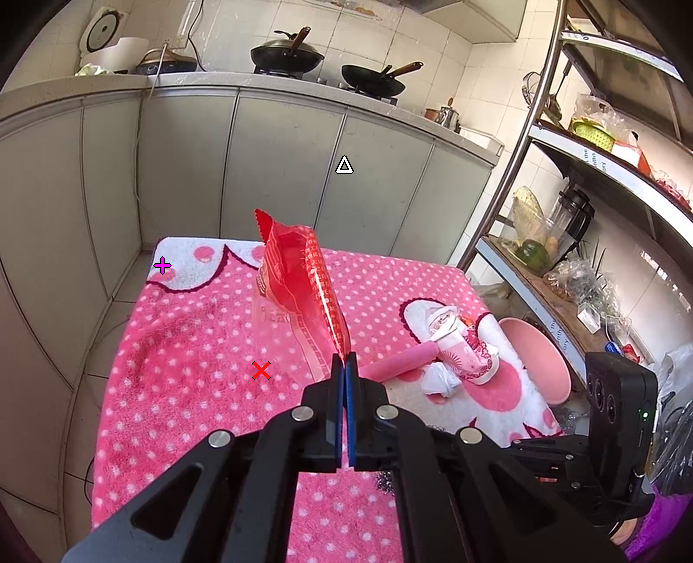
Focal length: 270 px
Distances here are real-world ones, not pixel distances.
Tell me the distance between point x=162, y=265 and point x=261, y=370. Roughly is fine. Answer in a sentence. My estimate is 0.19 metres.
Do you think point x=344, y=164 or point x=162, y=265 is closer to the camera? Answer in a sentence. Point x=162, y=265 is nearer.
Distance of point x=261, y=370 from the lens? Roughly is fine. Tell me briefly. Maybe 0.23 metres.
